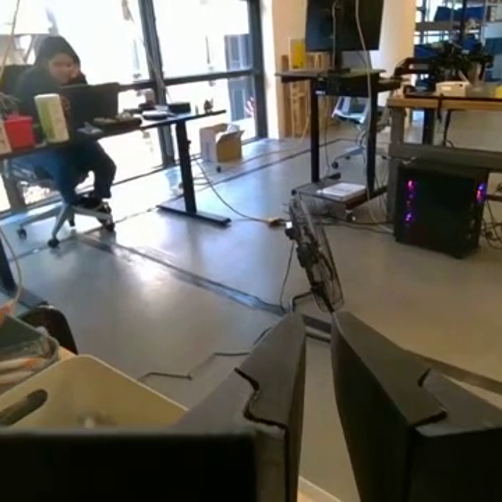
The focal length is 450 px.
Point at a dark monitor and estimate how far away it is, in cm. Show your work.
Position in the image: (332, 27)
Edge pixels: (306, 26), (381, 26)
Apparent size = 381 - 306 = 75 px
Real size ~ 50.2 cm
Distance = focal length * real size / apparent size = 450 * 50.2 / 75 = 301.2 cm
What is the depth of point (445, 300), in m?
2.207
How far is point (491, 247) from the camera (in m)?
2.732
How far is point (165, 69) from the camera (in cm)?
431.5
